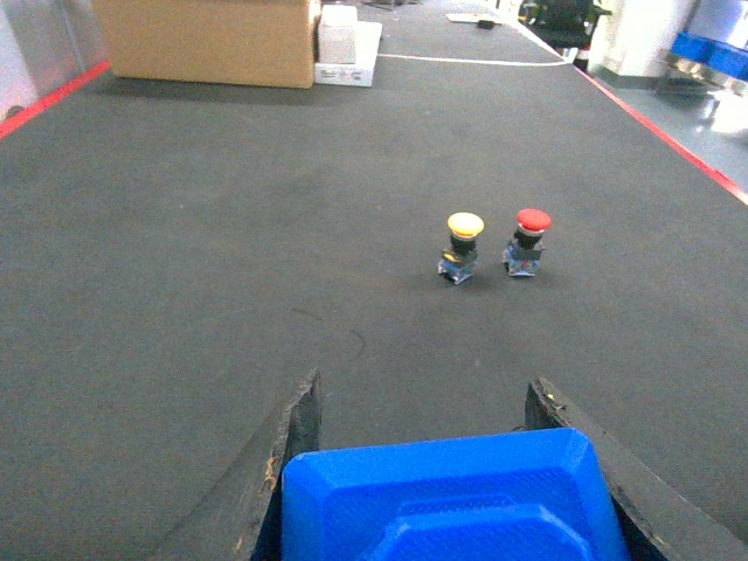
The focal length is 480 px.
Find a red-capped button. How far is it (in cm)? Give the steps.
Position in the image: (531, 219)
Edge pixels: (518, 220), (551, 220)
Size in the image = 551 − 518 = 33 px
Actual size ≈ 3.8 cm
Distance = focal length × actual size ÷ size in the image = 480 × 3.8 ÷ 33 = 55.3 cm
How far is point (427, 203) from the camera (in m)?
0.719
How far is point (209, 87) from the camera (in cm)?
106.6
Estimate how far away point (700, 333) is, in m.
0.525
